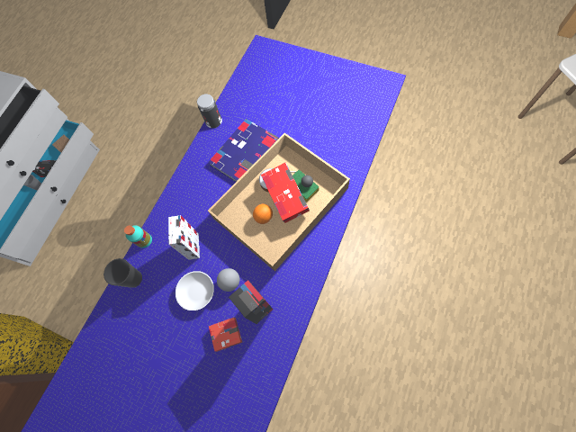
straight-line distance point (420,263) to the box at (225,334):
1.33 m
the bowl at (194,291) distance from viewpoint:
1.22 m
estimated depth of the cup at (121,273):
1.22 m
depth at point (108,266):
1.16 m
distance from camera to the ball at (228,280):
1.15 m
